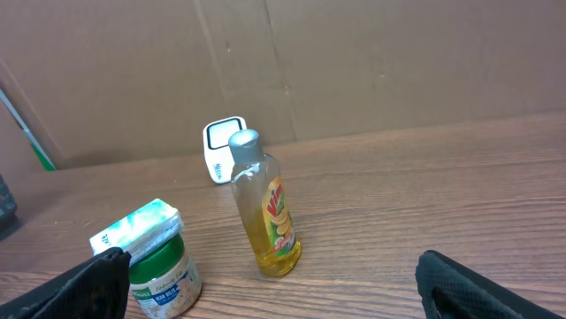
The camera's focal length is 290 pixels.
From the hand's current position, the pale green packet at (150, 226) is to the left.
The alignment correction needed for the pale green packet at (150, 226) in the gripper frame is 0.124 m left and 0.100 m down.
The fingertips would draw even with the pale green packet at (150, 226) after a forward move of 0.148 m.
